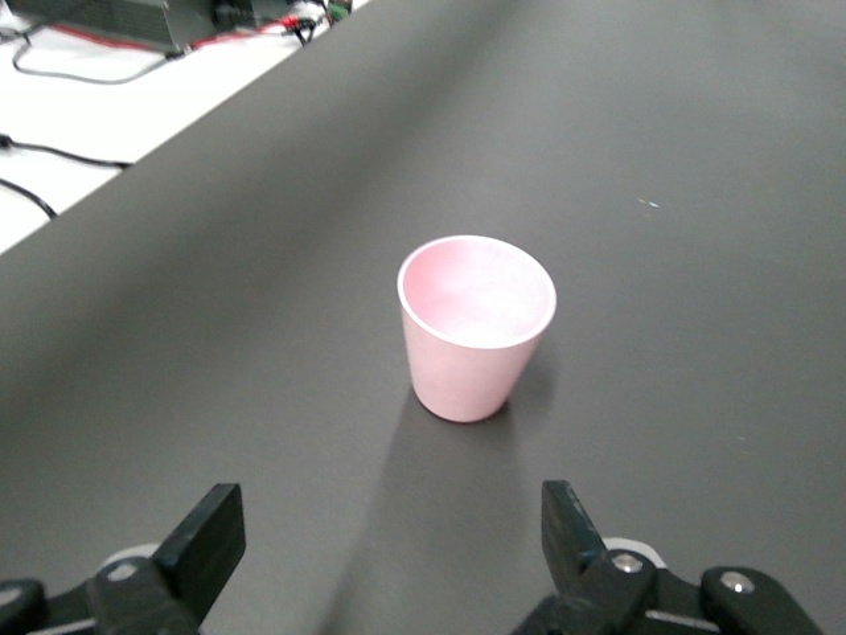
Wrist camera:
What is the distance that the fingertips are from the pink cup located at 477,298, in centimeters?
Measured from the fingertips, the pink cup located at 477,298 is 14.8 cm away.

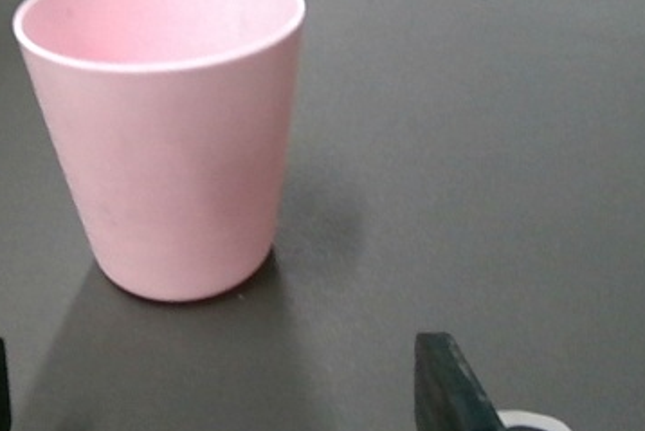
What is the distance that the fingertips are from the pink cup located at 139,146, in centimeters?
Measured from the fingertips, the pink cup located at 139,146 is 5.9 cm away.

